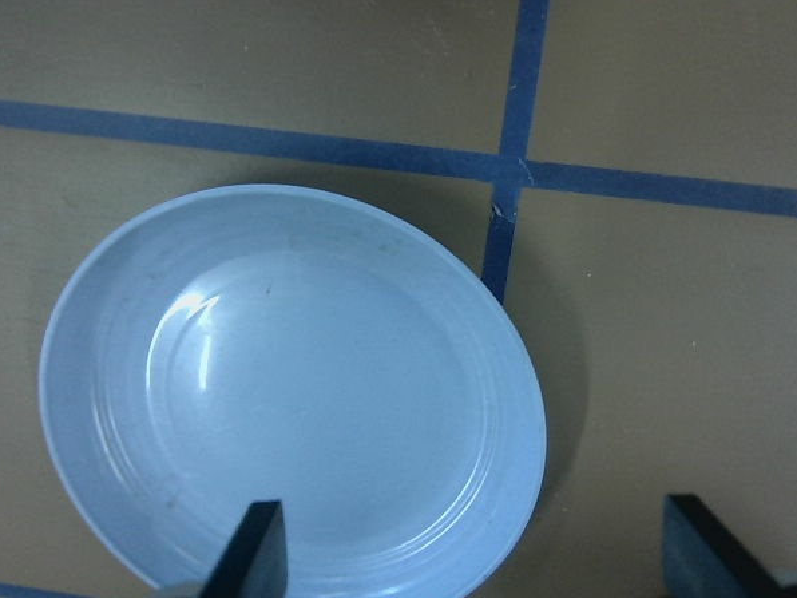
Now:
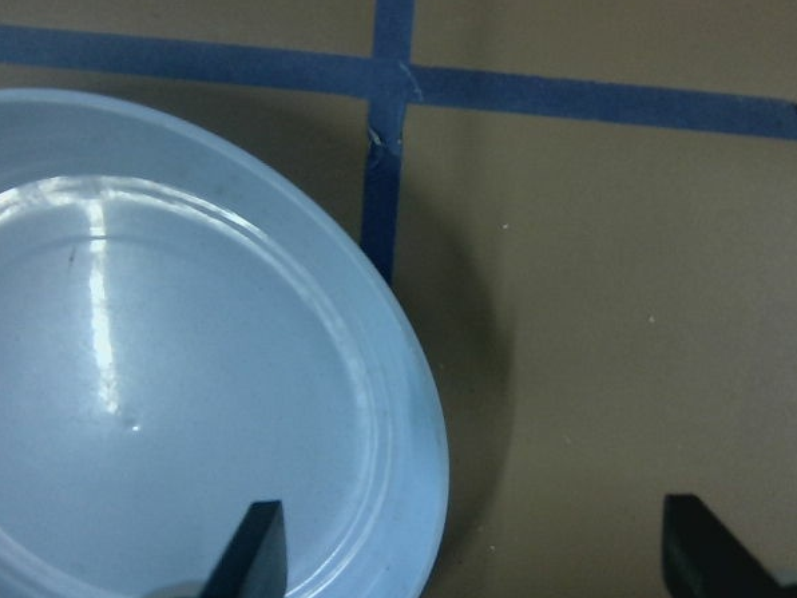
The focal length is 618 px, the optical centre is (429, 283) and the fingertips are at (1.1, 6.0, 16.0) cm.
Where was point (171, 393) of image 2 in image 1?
[333, 389]
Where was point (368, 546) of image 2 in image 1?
[474, 506]
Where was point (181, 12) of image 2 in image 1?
[362, 120]
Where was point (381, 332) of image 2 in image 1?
[496, 348]
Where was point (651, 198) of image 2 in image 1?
[697, 257]
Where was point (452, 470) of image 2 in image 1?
[547, 452]
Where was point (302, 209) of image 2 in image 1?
[445, 259]
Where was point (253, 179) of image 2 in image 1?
[409, 239]
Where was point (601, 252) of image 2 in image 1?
[658, 294]
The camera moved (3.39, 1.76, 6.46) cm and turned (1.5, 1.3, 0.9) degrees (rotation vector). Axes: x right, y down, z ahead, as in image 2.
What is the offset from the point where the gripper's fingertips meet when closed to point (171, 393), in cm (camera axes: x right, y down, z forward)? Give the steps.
Same point in image 1: (333, 389)
Lens distortion: small
Without the rotation = (333, 389) rotated by (-1.5, -1.3, -0.9) degrees = (320, 408)
Parallax in x = 320 - 171 = 149 px
Pixels from centre = 320 - 429 = -109 px
Depth = (focal length × move right - pixels from centre × move ahead) / parallax = (618 × 3.39 - (-109) × 6.46) / 149 = (2095.02 - (-704.14)) / 149 = 2799.16 / 149 = 18.8 cm
Right of the camera = (x - centre x) × depth / focal length = (171 - 429) × 18.8 / 618 = -7.8 cm
Down from the camera = (y - centre y) × depth / focal length = (393 - 283) × 18.8 / 618 = 3.3 cm
From the fingertips = (right, down, depth) - fingertips = (-7.8, 3.3, 18.8) - (1.1, 6.0, 16.0) = (-8.9, -2.7, 2.8) cm
Would the fingertips close on that exact spot? no
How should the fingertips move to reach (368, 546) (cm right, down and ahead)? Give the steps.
Same point in image 1: (474, 506)
Lens distortion: small
Without the rotation = (474, 506) rotated by (-1.5, -1.3, -0.9) degrees = (464, 523)
Parallax in x = 464 - 368 = 96 px
Pixels from centre = 464 - 429 = 35 px
Depth = (focal length × move right - pixels from centre × move ahead) / parallax = (618 × 3.39 - 35 × 6.46) / 96 = (2095.02 - 226.1) / 96 = 1868.92 / 96 = 19.5 cm
Right of the camera = (x - centre x) × depth / focal length = (368 - 429) × 19.5 / 618 = -1.9 cm
Down from the camera = (y - centre y) × depth / focal length = (546 - 283) × 19.5 / 618 = 8.3 cm
From the fingertips = (right, down, depth) - fingertips = (-1.9, 8.3, 19.5) - (1.1, 6.0, 16.0) = (-3.0, 2.3, 3.5) cm
Would the fingertips close on that exact spot? no
